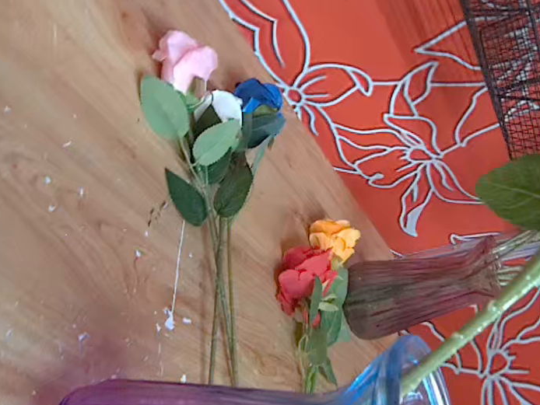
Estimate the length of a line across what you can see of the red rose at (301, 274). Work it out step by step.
Actual size ≈ 7.5 cm
Endpoints: (277, 296), (329, 250)
Apparent size = √((329 - 277)² + (296 - 250)²) = 69 px
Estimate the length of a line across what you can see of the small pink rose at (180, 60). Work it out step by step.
Actual size ≈ 4.9 cm
Endpoints: (157, 47), (208, 76)
Apparent size = √((208 - 157)² + (76 - 47)²) = 59 px
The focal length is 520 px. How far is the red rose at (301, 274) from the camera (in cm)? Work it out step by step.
Depth = focal length × actual size / apparent size = 520 × 7.5 / 69 = 56.5 cm
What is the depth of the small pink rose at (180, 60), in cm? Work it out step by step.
Depth = focal length × actual size / apparent size = 520 × 4.9 / 59 = 43.2 cm
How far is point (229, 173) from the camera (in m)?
0.49
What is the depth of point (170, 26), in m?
0.52
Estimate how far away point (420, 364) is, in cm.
22.5
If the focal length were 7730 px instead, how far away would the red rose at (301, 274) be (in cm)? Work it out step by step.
Depth = focal length × actual size / apparent size = 7730 × 7.5 / 69 = 840.2 cm
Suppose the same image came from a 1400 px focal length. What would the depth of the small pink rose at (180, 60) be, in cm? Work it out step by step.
Depth = focal length × actual size / apparent size = 1400 × 4.9 / 59 = 116.3 cm
